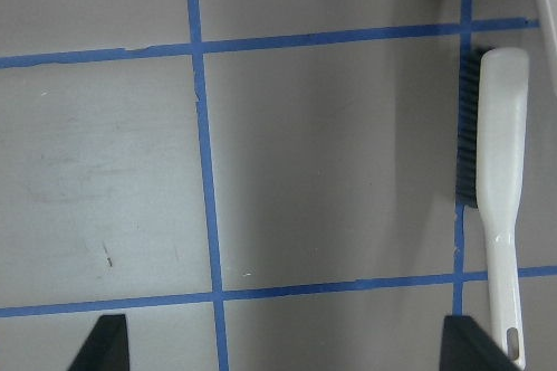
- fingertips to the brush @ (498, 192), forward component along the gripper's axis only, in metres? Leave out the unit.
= 0.291
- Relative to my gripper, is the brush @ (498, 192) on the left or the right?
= right
